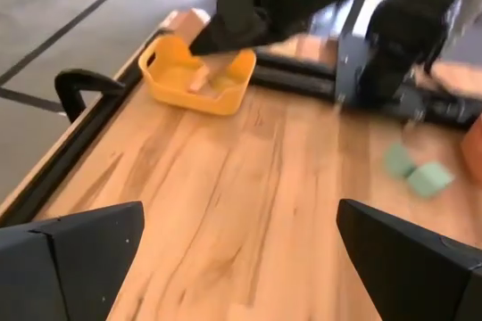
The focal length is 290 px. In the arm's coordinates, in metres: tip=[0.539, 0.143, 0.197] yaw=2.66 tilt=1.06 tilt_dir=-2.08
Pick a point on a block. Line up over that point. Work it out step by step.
Block: pixel (431, 177)
Where the gripper would land: below the image
Error right in the image ≈ 0.250 m
Error up in the image ≈ 0.149 m
Image right, in the arm's axes = (cos(yaw), sin(yaw)) = (cos(2.66), sin(2.66)) = (-0.886, 0.463)
Image up, in the arm's axes = (-sin(yaw), cos(yaw)) = (-0.463, -0.886)
Move = error right · image right + error up · image up = 0.250 · (-0.886, 0.463) + 0.149 · (-0.463, -0.886) = (-0.290, -0.016) m
Goal = tip + move = (0.539, 0.143) + (-0.290, -0.016) = (0.249, 0.127) m
Length of the move = √((-0.290)² + (-0.016)²) = 0.290 m
Lined up before the move (within 0.02 m)? 0.290 ≥ 0.02, so no
